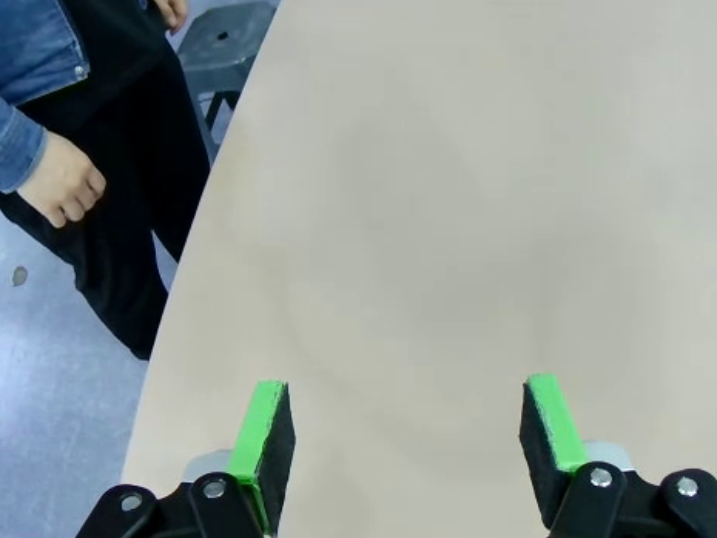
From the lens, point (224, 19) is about 143.1 centimeters away.
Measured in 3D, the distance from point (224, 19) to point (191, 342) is 125.6 centimeters.
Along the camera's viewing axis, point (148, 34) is 70.6 centimeters out.
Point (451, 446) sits 37.7 centimeters from the camera.
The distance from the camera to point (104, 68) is 66.1 centimeters.
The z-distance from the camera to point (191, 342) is 45.7 centimeters.
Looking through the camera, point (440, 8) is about 58.6 centimeters away.
